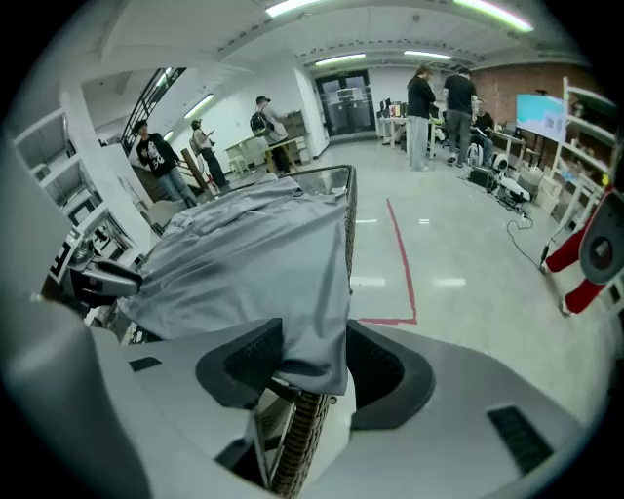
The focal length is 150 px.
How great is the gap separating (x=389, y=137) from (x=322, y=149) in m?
2.060

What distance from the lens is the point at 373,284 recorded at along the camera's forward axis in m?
0.819

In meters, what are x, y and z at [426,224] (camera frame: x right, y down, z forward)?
(0.931, -0.209, 1.035)

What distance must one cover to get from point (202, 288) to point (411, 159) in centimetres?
267.9

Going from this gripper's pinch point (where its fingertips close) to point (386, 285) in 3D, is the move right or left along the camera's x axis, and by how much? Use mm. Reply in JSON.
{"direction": "right", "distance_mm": 429}

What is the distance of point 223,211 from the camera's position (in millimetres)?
326

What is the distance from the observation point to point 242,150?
128.00 inches

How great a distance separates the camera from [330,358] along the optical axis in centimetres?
7.7

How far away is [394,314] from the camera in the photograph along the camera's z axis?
0.666m

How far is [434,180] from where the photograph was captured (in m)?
1.515

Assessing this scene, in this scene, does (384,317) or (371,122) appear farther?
(371,122)

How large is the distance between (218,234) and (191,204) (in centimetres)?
171.1

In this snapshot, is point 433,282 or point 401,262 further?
point 401,262

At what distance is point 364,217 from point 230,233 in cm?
123.3

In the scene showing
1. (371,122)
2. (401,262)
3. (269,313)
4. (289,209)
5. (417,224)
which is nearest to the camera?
(269,313)

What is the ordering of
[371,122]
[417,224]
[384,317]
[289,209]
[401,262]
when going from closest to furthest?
1. [289,209]
2. [384,317]
3. [401,262]
4. [417,224]
5. [371,122]

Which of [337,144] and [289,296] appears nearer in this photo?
[289,296]

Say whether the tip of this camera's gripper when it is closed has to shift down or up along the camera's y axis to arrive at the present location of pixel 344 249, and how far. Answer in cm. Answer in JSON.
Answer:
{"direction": "up", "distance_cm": 5.4}

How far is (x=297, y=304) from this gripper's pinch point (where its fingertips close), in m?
0.013

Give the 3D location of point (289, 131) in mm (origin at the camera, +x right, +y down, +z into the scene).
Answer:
(-601, -2902, 2999)

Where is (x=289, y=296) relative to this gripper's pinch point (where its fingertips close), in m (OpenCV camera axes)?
(-0.014, -0.013, 0.016)

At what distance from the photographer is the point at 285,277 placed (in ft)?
0.463

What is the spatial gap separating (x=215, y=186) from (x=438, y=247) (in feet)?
14.003

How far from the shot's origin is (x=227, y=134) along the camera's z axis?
124.49 inches

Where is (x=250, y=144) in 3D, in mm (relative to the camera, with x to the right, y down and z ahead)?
(-1630, -2700, 3135)

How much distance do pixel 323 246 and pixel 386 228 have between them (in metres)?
1.127

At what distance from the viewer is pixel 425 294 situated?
2.236 feet
